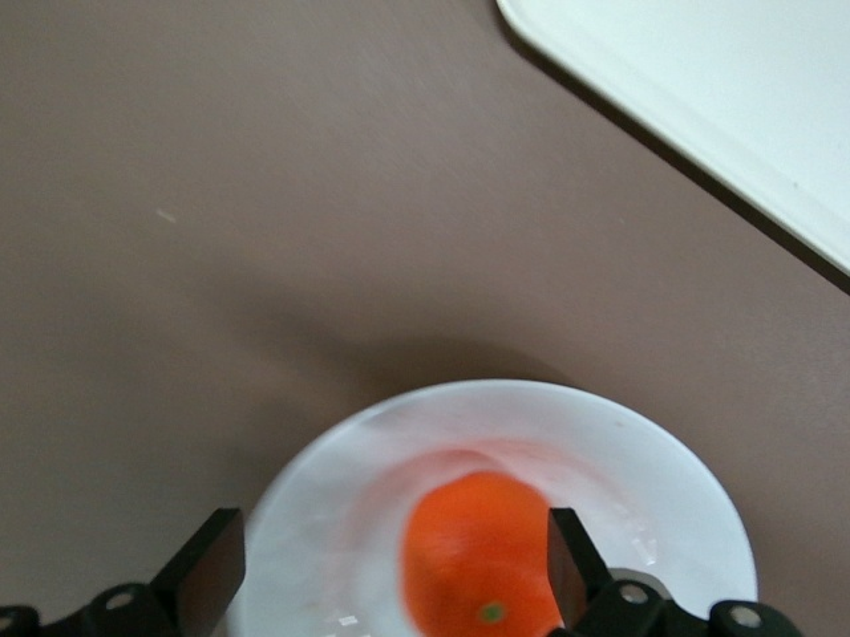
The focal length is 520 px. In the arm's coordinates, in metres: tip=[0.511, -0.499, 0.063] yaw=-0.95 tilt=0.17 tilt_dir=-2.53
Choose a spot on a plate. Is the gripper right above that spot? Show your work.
Plate: pixel (334, 532)
Going straight down, the gripper lands at: (404, 443)
Error right in the image ≈ -0.032 m
Error up in the image ≈ -0.043 m
Image right, in the arm's axes = (cos(yaw), sin(yaw)) = (cos(-0.95), sin(-0.95)) = (0.582, -0.813)
Image up, in the arm's axes = (-sin(yaw), cos(yaw)) = (0.813, 0.582)
Move = error right × image right + error up × image up = -0.032 × (0.582, -0.813) + (-0.043) × (0.813, 0.582) = (-0.054, 0.001) m
New position = tip + move = (0.511, -0.499) + (-0.054, 0.001) = (0.457, -0.498) m
Length of the move = √((-0.054)² + 0.001²) = 0.054 m
Lined up (within 0.02 m)? 0.054 ≥ 0.02, so no
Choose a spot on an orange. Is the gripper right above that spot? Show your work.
Orange: pixel (478, 559)
Going straight down, the gripper lands at: (404, 443)
Error right in the image ≈ 0.028 m
Error up in the image ≈ -0.033 m
Image right, in the arm's axes = (cos(yaw), sin(yaw)) = (cos(-0.95), sin(-0.95)) = (0.582, -0.813)
Image up, in the arm's axes = (-sin(yaw), cos(yaw)) = (0.813, 0.582)
Move = error right × image right + error up × image up = 0.028 × (0.582, -0.813) + (-0.033) × (0.813, 0.582) = (-0.011, -0.042) m
New position = tip + move = (0.511, -0.499) + (-0.011, -0.042) = (0.500, -0.541) m
Length of the move = √((-0.011)² + (-0.042)²) = 0.043 m
Lined up (within 0.02 m)? 0.043 ≥ 0.02, so no
